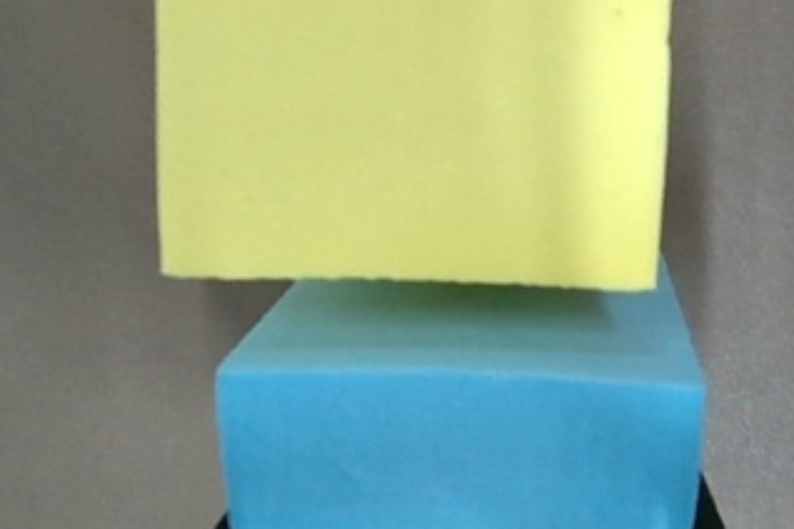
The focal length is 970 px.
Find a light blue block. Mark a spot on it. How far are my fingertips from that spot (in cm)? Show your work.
Where the fingertips would meet: at (479, 492), depth ≈ 16.4 cm
Light blue block: at (463, 462), depth ≈ 11.9 cm
Forward = object depth - fingertip depth = 11.9 - 16.4 = -4.5 cm
Right of the fingertips ≈ 0.1 cm
Down from the fingertips ≈ -2.0 cm
Straight-line distance = √(forward² + right² + down²) = √((-4.5)² + 0.1² + (-2.0)²) = 4.9 cm
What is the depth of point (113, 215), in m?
0.175
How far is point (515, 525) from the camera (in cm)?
12.0
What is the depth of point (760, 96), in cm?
17.6
